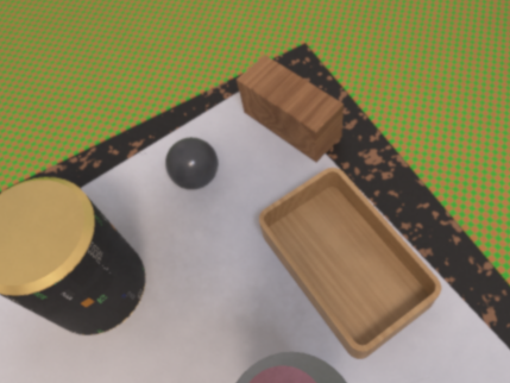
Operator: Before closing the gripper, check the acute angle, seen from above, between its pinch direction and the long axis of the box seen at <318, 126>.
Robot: about 42 deg
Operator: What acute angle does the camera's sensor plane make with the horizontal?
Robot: about 28 deg
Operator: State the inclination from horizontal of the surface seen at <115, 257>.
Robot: about 90 deg
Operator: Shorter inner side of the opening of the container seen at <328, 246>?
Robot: about 6.9 centimetres
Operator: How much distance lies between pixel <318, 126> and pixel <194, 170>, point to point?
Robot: about 10.1 centimetres
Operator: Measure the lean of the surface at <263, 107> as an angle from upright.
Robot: about 0 deg
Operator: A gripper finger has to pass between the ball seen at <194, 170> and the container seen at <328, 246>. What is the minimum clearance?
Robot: about 5.4 centimetres
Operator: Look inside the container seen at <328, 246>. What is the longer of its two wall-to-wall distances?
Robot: about 11.7 centimetres
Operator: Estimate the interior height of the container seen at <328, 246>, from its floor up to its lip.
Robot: about 2.5 centimetres
